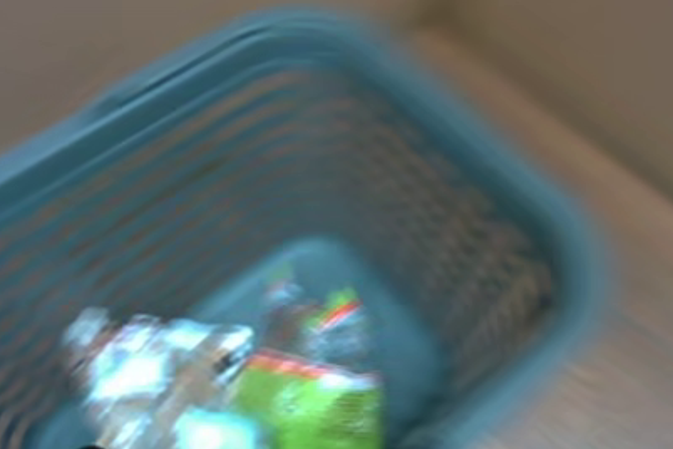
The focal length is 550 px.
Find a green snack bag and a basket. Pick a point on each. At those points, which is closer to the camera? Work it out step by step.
Green snack bag: at (313, 401), depth ≈ 50.0 cm
Basket: at (280, 149), depth ≈ 44.0 cm
Comparison: 44.0 < 50.0
Closer: basket
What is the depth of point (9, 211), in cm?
31.9
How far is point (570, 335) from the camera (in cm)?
27.8
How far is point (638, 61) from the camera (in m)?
0.608
